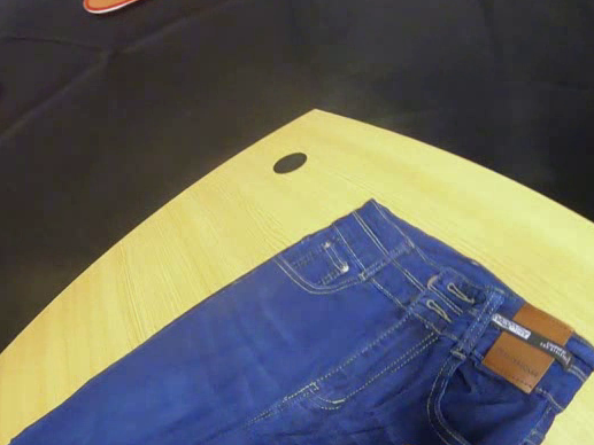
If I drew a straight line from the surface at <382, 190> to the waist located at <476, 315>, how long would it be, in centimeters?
About 24.3 centimeters.
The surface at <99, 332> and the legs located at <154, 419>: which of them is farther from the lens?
The surface at <99, 332> is deeper.
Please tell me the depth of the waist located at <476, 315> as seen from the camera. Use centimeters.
Its depth is about 22.8 centimeters.
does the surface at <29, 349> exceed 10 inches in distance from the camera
yep
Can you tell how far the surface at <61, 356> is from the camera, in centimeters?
Maybe 42.9 centimeters.
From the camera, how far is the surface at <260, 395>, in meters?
Looks like 0.264 meters.
